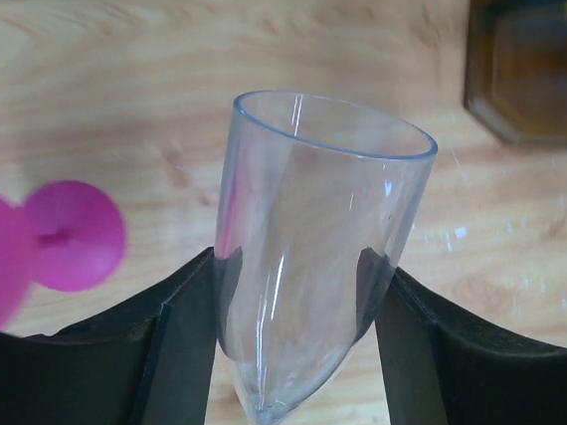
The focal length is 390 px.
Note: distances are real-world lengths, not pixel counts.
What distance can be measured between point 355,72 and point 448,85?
0.068 m

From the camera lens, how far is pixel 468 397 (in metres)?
0.060

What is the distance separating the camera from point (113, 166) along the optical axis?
267 millimetres

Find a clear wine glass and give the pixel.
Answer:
(325, 202)

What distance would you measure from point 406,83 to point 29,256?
0.246 metres

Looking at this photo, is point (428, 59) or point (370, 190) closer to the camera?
point (370, 190)

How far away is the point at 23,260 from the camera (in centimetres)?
15.9

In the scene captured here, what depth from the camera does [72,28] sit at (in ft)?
0.857

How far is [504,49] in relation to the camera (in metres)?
0.261

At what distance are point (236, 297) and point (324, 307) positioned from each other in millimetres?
26

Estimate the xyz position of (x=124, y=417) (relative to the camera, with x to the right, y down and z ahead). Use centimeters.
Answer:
(-2.7, 3.5, 6.7)

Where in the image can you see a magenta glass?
(66,236)

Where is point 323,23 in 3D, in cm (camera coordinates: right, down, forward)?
(2.8, -13.1, 26.7)

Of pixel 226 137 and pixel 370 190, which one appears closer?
pixel 370 190

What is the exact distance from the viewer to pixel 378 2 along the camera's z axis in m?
0.268

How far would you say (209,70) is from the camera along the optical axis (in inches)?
10.48

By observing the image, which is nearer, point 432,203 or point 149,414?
point 149,414

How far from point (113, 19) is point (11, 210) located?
0.161 metres

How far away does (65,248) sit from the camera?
265 millimetres
